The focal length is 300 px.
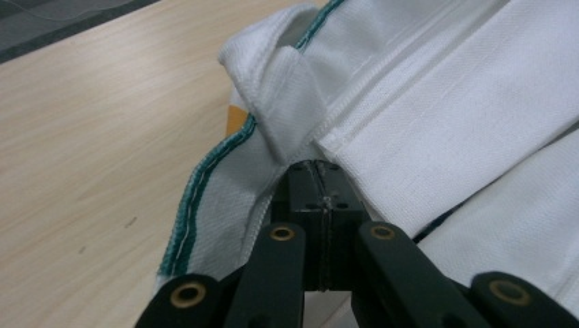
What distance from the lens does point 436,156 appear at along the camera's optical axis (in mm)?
163

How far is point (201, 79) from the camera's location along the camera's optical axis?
0.26 metres

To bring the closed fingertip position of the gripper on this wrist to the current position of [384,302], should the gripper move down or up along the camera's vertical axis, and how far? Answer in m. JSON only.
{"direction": "down", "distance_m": 0.019}

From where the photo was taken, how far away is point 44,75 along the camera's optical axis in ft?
0.84

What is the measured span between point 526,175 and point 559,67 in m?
0.07

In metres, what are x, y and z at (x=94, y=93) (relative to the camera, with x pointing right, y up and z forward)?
(-0.164, 0.060, 0.248)

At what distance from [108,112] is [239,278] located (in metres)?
0.23

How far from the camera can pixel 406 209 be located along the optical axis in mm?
148

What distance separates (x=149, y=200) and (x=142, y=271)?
4.8cm

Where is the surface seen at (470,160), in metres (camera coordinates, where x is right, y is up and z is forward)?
(0.102, 0.002, 0.166)

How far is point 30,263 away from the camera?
7.40 inches

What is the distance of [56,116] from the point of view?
0.24m

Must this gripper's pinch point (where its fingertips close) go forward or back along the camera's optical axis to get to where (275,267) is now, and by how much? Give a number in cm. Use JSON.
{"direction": "back", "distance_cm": 5.4}

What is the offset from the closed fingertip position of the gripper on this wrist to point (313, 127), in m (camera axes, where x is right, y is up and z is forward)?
(0.001, 0.024, 0.023)

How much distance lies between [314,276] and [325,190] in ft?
0.08

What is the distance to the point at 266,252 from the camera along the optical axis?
64 millimetres

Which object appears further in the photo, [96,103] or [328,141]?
[96,103]

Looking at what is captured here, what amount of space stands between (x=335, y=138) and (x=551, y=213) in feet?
0.43

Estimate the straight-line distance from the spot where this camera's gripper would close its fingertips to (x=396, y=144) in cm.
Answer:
7.0

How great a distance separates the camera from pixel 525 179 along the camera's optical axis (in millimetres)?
170

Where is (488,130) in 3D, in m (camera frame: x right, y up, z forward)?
(0.116, 0.020, 0.172)

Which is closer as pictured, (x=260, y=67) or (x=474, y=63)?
(x=260, y=67)

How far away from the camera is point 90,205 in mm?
205

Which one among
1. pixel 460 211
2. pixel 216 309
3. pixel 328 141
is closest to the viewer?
pixel 216 309

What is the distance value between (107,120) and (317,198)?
0.726ft

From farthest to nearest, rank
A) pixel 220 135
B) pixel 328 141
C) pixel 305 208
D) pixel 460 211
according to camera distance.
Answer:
1. pixel 220 135
2. pixel 460 211
3. pixel 328 141
4. pixel 305 208
